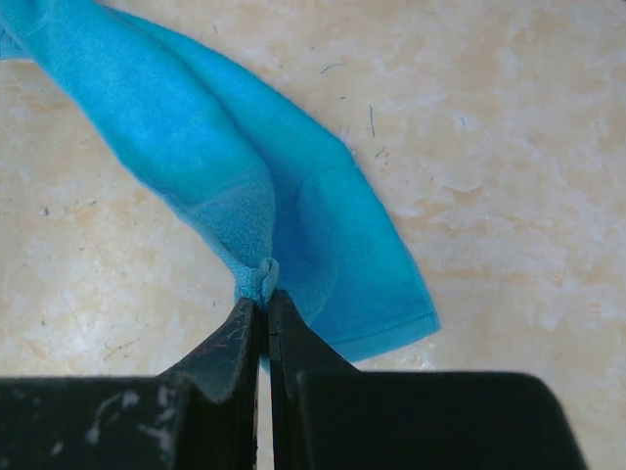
The distance from the camera to point x=531, y=82 is 13 inches.
Measured in 3D, the distance from point x=531, y=82 to point x=399, y=183 is 5 inches.
The picture puts point x=139, y=127 at a depth of 12 inches.
From the lens, point x=29, y=118 is about 13 inches away.
Relative to the camera, point x=130, y=96 sits at a depth of 12 inches.
Point x=582, y=29 has a depth from the camera of 13 inches.
